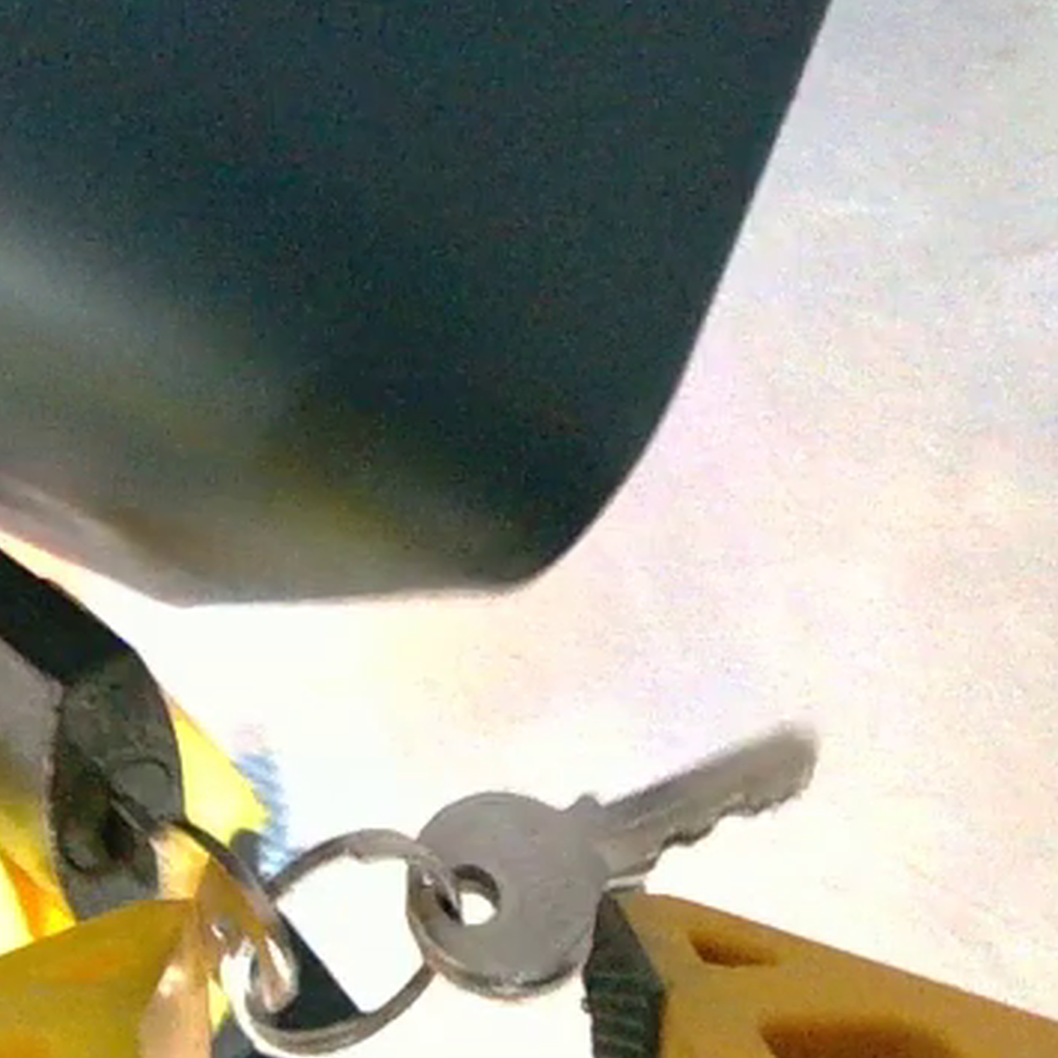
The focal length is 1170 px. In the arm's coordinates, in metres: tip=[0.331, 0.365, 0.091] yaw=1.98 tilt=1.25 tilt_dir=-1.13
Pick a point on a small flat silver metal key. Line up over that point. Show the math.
Small flat silver metal key: at (591, 853)
Going straight down, the gripper lands at: (503, 936)
Error right in the picture ~ -0.003 m
Error up in the picture ~ 0.003 m
Picture right, in the arm's axes = (cos(yaw), sin(yaw)) = (cos(1.98), sin(1.98)) = (-0.398, 0.917)
Picture up, in the arm's axes = (-sin(yaw), cos(yaw)) = (-0.917, -0.398)
Move = error right * picture right + error up * picture up = -0.003 * (-0.398, 0.917) + 0.003 * (-0.917, -0.398) = (-0.002, -0.004) m
Target = tip + move = (0.331, 0.365) + (-0.002, -0.004) = (0.329, 0.361) m
Length of the move = sqrt((-0.002)**2 + (-0.004)**2) = 0.004 m
Lined up already (within 0.02 m)? 0.004 < 0.02, so yes
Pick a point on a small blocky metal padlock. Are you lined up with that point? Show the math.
Small blocky metal padlock: at (25, 675)
Going straight down, the gripper lands at: (503, 936)
Error right in the picture ~ -0.024 m
Error up in the picture ~ 0.018 m
Picture right, in the arm's axes = (cos(yaw), sin(yaw)) = (cos(1.98), sin(1.98)) = (-0.398, 0.917)
Picture up, in the arm's axes = (-sin(yaw), cos(yaw)) = (-0.917, -0.398)
Move = error right * picture right + error up * picture up = -0.024 * (-0.398, 0.917) + 0.018 * (-0.917, -0.398) = (-0.007, -0.029) m
Target = tip + move = (0.331, 0.365) + (-0.007, -0.029) = (0.324, 0.336) m
Length of the move = sqrt((-0.007)**2 + (-0.029)**2) = 0.030 m
Lined up (within 0.02 m)? 0.030 >= 0.02, so no
